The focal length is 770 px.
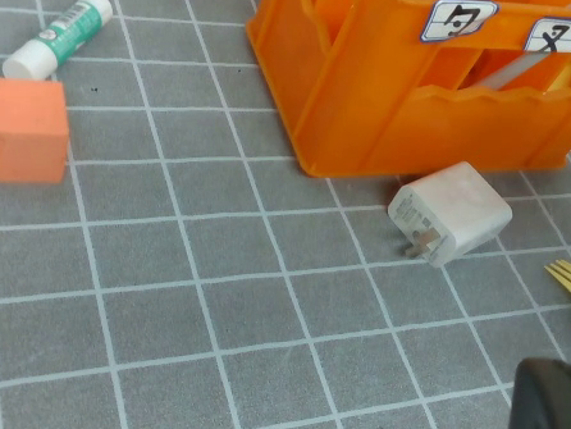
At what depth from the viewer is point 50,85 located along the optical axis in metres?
0.365

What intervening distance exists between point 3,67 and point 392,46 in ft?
0.671

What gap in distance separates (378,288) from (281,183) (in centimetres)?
7.8

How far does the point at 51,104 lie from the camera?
358 millimetres

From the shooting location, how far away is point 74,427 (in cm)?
30.4

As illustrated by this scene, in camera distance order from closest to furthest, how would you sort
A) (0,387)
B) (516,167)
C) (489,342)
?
(0,387)
(489,342)
(516,167)

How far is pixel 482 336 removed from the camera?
40.1 cm

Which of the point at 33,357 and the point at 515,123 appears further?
the point at 515,123

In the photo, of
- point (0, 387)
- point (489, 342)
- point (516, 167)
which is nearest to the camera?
point (0, 387)

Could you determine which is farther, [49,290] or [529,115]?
[529,115]

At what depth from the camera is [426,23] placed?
342 mm

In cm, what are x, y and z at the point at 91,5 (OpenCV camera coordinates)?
(-10.9, -11.8, 43.6)

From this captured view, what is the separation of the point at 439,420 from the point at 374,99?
6.21 inches

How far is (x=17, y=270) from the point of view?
1.110 ft

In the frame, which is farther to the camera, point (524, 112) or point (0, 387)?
point (524, 112)

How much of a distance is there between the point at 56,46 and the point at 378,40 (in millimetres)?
172

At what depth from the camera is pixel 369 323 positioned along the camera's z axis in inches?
15.05

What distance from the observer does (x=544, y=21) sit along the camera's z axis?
369 mm

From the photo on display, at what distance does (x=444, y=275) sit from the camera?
1.373 feet

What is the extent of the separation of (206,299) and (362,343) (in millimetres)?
79

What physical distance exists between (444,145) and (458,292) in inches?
3.38

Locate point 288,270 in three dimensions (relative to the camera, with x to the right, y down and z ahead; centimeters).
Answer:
(0.2, 2.8, 38.6)

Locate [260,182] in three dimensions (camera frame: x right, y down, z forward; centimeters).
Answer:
(-1.4, -1.7, 41.8)
